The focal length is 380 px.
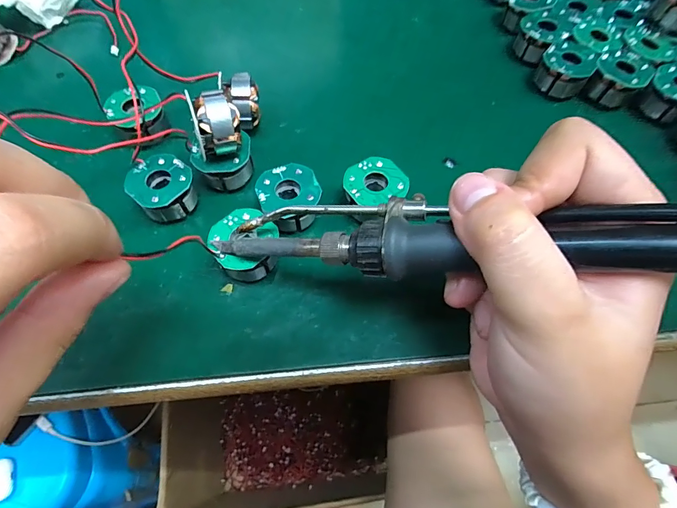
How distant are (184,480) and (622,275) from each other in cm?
65.4

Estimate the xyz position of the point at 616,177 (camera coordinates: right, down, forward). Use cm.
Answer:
(8.0, -2.2, 11.3)

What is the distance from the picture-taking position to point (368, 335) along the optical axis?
17.5cm

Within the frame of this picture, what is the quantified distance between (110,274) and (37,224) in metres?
0.03

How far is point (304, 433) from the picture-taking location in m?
0.76

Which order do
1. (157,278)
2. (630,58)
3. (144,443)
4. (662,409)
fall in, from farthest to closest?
(662,409) > (144,443) > (630,58) > (157,278)

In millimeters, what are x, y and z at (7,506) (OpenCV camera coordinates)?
(-371, 282, 414)

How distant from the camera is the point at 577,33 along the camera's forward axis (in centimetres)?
25.1

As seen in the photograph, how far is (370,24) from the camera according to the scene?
29.9 cm

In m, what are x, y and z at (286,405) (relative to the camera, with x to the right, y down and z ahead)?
(-0.106, 0.310, 0.776)

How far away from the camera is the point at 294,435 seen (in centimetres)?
76.3

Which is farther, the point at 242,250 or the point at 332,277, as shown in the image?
the point at 332,277

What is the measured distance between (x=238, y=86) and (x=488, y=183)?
158 mm

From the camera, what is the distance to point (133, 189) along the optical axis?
0.19 m

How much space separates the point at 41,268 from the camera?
6.9 centimetres

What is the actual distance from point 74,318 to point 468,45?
0.30m

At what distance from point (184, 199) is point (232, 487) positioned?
0.79 m

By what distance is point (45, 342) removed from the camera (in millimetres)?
90

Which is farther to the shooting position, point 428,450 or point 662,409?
point 662,409

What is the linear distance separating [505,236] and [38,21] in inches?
13.95

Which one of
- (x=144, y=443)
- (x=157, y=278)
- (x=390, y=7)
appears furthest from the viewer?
(x=144, y=443)

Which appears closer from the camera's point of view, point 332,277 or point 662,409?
point 332,277

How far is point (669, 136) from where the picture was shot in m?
0.24
